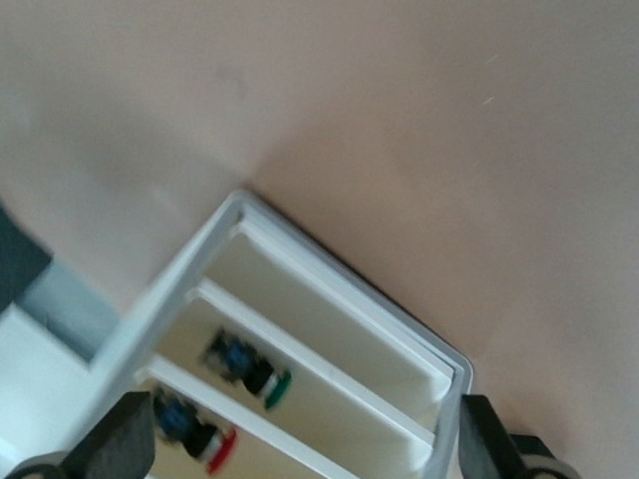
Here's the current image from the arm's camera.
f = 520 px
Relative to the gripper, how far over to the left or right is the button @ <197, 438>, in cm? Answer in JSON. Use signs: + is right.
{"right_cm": -10.1}

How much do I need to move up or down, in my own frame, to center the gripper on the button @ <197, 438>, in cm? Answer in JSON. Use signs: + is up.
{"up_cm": -12.4}

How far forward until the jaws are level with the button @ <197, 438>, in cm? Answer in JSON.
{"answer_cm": 23.0}

